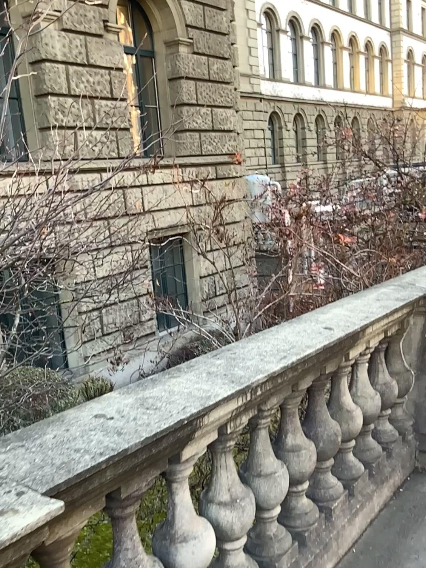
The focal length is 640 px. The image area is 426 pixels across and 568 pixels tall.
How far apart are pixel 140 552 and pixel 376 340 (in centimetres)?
181

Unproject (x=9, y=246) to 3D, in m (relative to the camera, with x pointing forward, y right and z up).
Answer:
(1.85, -0.58, 0.11)

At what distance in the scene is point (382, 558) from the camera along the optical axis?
9.18 feet

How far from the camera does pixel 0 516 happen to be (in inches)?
46.9

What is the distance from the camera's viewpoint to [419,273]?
3658 mm

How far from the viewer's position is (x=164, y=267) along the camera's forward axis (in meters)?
4.57

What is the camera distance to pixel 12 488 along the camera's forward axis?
1293mm

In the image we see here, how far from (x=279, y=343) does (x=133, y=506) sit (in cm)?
85

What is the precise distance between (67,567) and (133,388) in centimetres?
54

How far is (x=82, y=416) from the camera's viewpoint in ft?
5.64

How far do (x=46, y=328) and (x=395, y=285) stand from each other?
198 cm

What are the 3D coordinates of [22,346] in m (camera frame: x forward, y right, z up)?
(2.21, -0.66, -0.21)

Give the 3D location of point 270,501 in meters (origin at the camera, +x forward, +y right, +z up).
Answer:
(2.44, 0.22, -0.83)

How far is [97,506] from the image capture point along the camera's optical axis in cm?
159

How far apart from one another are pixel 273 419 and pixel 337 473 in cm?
67

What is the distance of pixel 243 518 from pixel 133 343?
825 mm

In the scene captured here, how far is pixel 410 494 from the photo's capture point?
3.38m

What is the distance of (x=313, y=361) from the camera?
247cm
